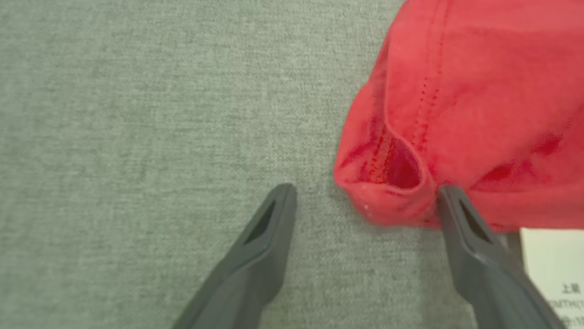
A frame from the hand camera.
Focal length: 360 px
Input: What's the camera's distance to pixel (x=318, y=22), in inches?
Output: 5.5
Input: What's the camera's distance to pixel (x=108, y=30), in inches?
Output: 5.4
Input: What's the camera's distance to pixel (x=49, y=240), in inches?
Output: 3.8
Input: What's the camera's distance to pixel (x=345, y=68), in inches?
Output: 5.0
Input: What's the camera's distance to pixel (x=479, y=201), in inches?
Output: 3.8
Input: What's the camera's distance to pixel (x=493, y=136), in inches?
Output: 4.0
